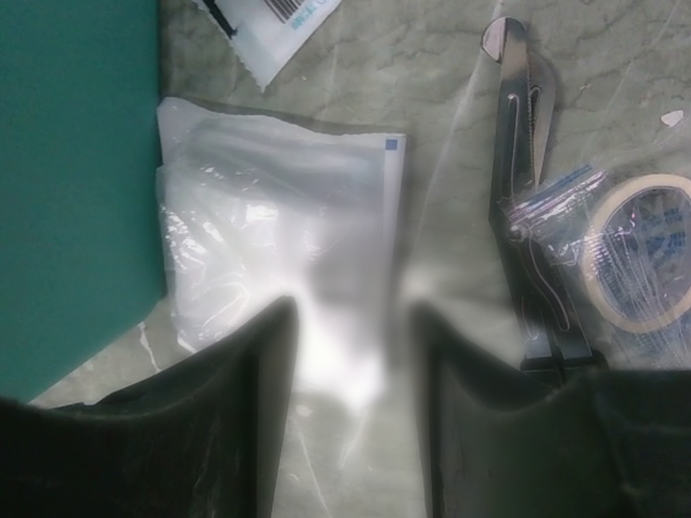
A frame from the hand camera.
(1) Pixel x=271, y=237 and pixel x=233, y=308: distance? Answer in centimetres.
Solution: They're about 3.8 centimeters apart.
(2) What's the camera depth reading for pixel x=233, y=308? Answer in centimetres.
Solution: Depth: 18.4 centimeters.
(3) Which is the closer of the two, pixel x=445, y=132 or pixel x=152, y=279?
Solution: The nearer one is pixel x=445, y=132.
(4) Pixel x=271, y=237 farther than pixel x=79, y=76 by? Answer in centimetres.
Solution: Pixel x=271, y=237 is 2.6 centimeters farther back.
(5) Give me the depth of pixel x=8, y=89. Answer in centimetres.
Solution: Looks like 11.9 centimeters.
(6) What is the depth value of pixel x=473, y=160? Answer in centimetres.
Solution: About 13.5 centimeters from the camera.
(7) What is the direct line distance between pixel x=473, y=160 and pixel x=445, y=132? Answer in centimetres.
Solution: 1.1 centimeters or so.
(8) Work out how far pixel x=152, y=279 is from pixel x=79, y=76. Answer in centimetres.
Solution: Approximately 8.9 centimeters.
